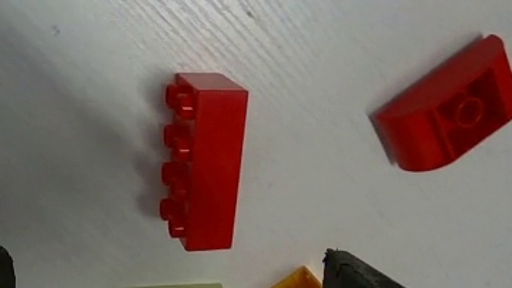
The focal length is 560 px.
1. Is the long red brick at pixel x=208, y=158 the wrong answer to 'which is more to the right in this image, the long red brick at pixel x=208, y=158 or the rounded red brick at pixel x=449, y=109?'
yes
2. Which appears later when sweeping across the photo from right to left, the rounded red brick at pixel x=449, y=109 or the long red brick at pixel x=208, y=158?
the long red brick
